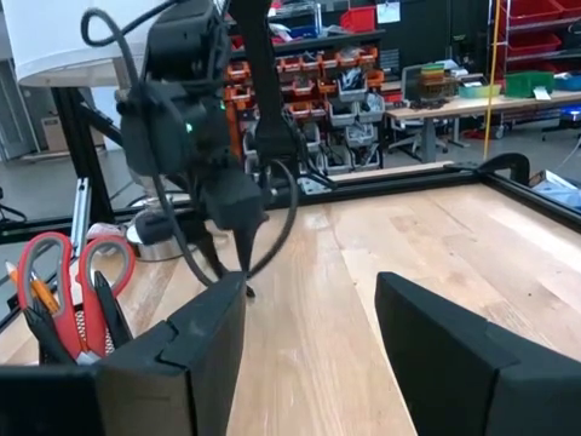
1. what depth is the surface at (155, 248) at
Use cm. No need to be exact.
57
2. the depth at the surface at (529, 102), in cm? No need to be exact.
210
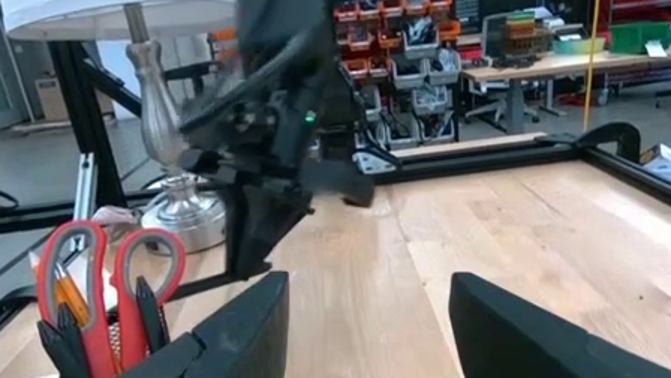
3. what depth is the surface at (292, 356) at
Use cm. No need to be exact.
38
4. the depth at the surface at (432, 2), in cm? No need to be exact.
214
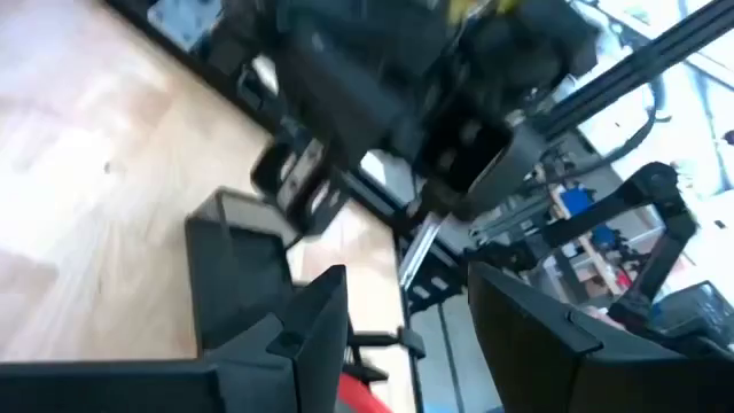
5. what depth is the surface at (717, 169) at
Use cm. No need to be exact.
324
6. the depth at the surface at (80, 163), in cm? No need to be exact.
27
